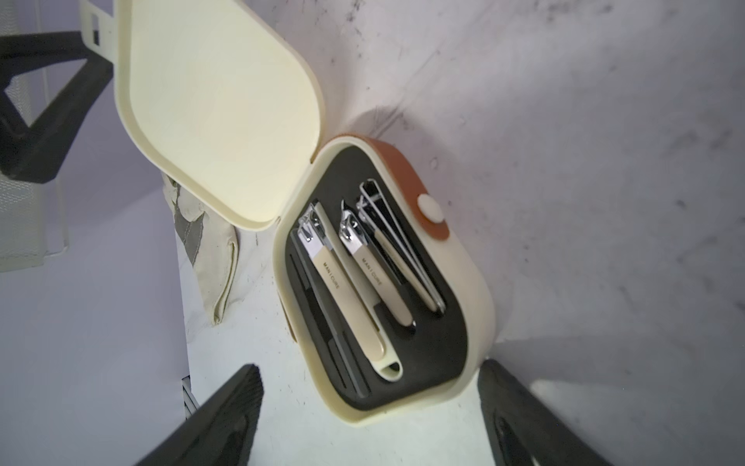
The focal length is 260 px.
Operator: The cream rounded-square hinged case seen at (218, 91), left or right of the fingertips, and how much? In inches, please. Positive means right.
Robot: -3.2
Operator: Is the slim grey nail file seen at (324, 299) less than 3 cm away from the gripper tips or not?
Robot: nope
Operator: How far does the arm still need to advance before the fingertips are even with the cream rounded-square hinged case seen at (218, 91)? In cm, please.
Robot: 9.1
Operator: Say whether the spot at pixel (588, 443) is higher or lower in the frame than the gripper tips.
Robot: lower
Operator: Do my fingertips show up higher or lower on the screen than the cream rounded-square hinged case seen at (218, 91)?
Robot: lower
